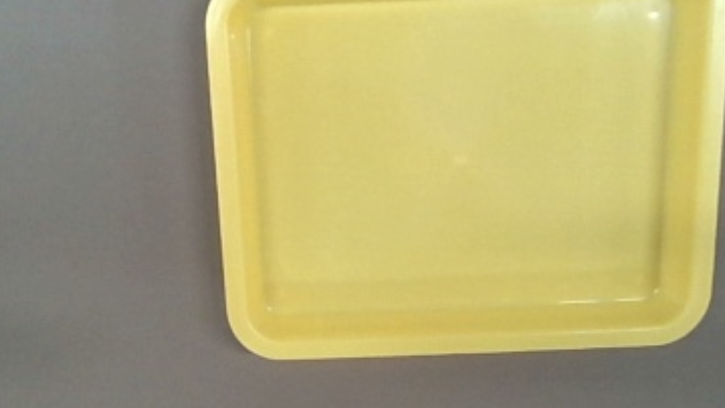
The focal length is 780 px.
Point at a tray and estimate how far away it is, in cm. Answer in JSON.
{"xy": [469, 146], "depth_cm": 53.9}
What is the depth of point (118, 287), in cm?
57.3
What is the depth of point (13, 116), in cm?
54.7
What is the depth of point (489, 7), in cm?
51.7
